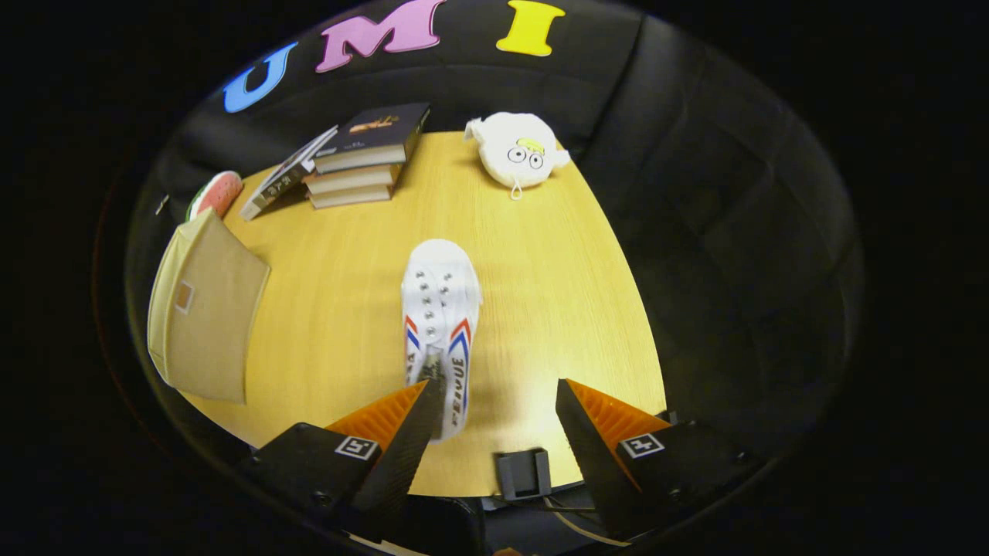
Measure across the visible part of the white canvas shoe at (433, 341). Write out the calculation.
True size ≈ 6.9 cm
Edges: (405, 343), (473, 339)
Size in pixels = √((473 − 405)² + (343 − 339)²) = 68 px
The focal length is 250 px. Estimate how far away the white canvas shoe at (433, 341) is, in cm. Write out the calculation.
Distance = focal length × true size ÷ size in pixels = 250 × 6.9 ÷ 68 = 25.4 cm
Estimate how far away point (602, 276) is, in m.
0.346
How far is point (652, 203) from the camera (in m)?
0.654
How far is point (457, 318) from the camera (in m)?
0.253
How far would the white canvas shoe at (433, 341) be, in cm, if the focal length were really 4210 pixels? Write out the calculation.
Distance = focal length × true size ÷ size in pixels = 4210 × 6.9 ÷ 68 = 427.2 cm
